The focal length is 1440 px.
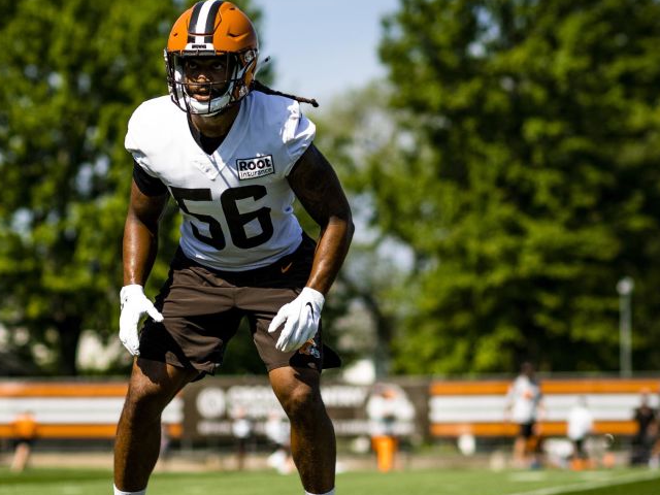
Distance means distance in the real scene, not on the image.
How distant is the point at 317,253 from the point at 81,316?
116ft

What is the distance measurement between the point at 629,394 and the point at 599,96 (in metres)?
13.3

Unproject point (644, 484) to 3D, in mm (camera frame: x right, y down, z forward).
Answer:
(3317, 2510, 15604)

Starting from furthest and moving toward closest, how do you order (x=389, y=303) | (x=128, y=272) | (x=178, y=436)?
(x=389, y=303) → (x=178, y=436) → (x=128, y=272)

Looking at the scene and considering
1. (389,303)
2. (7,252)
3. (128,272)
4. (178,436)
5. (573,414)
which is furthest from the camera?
(389,303)

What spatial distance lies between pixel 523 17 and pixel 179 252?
37.5m

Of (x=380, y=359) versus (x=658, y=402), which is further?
(x=380, y=359)

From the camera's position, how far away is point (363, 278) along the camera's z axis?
56.1 metres

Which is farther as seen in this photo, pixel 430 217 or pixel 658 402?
pixel 430 217

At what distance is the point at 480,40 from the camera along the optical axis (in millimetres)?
43408

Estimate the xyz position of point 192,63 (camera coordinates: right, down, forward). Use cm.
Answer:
(-55, -74, 577)

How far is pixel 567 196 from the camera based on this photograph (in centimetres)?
4208

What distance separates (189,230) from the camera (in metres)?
6.20

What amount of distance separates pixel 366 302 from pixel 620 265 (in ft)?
44.9

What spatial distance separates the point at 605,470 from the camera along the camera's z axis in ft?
74.3

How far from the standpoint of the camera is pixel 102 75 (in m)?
40.5

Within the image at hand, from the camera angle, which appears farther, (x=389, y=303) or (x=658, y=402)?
(x=389, y=303)

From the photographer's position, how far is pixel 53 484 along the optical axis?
17557 millimetres

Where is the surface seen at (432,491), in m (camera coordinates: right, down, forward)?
(1.01, 2.40, 14.32)

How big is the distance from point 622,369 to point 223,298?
3865 cm

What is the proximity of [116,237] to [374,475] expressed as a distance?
65.0ft

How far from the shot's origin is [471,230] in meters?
41.6

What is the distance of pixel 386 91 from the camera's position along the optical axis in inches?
2080
